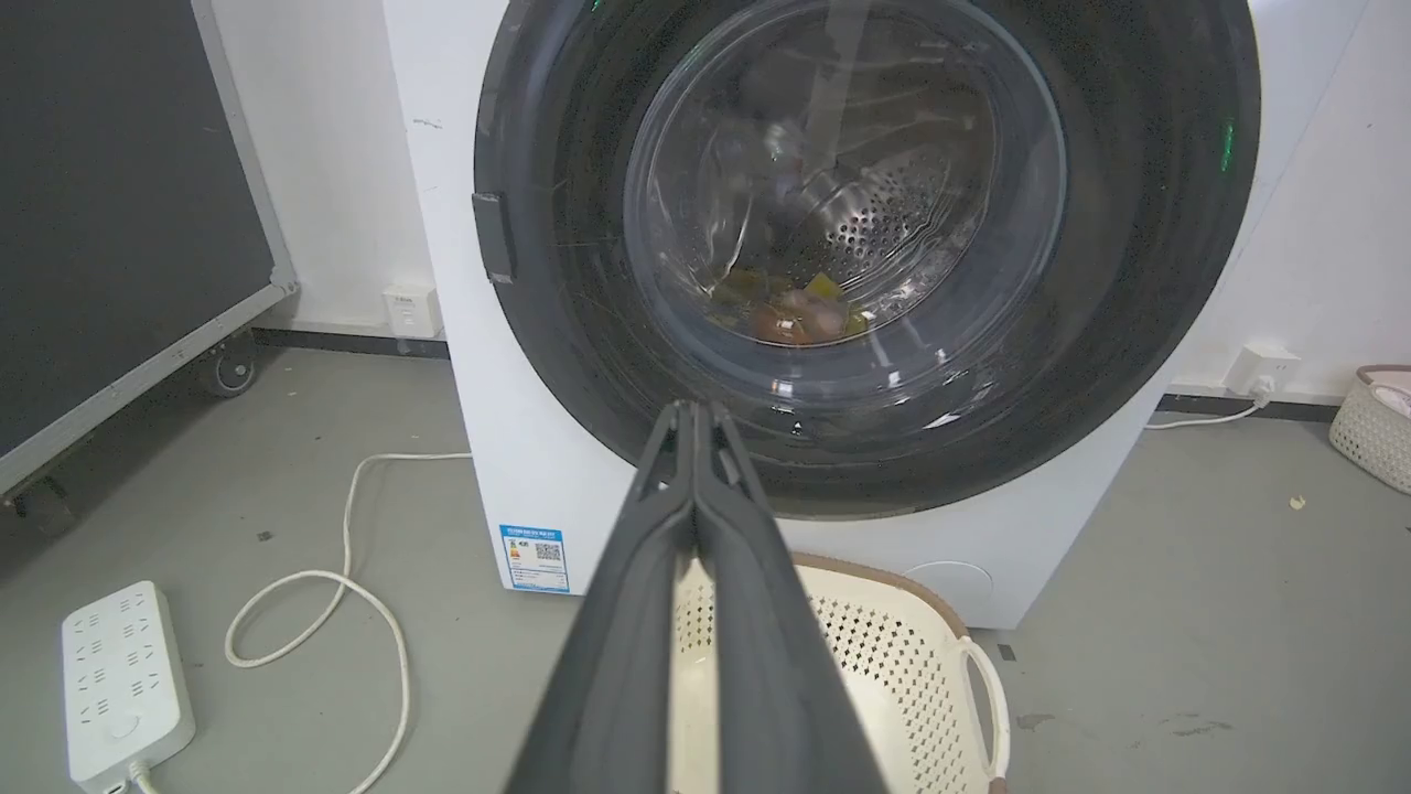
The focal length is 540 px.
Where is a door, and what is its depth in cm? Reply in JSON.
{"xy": [1113, 364], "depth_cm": 38.2}
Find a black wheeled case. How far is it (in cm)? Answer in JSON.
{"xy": [122, 210], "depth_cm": 72.4}
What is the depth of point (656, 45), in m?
0.333
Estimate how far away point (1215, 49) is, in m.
0.273
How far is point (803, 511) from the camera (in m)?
0.486
